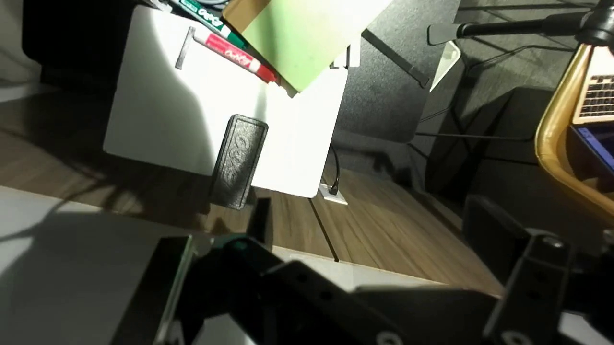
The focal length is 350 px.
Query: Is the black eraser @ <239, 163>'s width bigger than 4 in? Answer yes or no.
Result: no
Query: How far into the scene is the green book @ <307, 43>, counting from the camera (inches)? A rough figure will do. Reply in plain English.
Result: Somewhere near 18 in.
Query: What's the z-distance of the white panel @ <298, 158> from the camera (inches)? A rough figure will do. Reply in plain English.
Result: About 20 in from the camera.
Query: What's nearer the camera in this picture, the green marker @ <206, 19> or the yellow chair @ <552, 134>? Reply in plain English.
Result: The green marker is closest.
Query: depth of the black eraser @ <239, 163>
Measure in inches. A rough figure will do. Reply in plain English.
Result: That's 19 in.
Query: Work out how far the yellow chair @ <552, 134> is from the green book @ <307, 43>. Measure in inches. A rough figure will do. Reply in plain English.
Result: I get 31 in.
